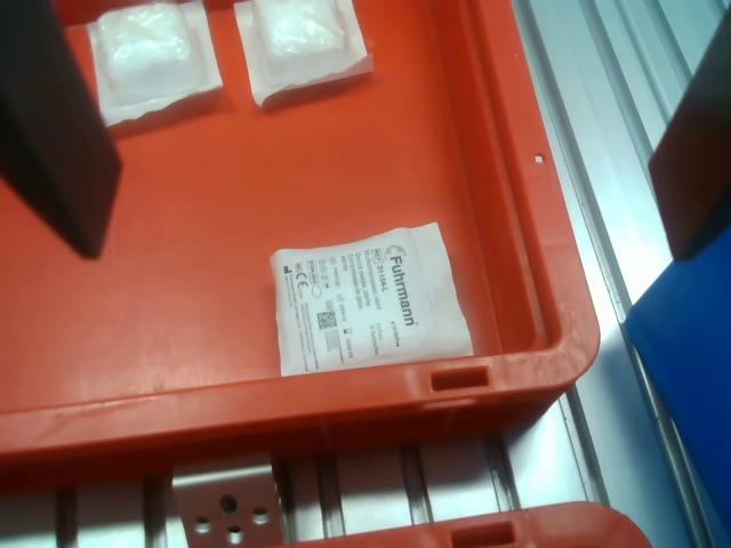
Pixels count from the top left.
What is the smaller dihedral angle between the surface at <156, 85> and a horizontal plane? about 62°
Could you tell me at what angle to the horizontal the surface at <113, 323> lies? about 0°
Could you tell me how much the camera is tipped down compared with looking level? about 66°
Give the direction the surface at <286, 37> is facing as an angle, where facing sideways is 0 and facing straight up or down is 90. about 73°
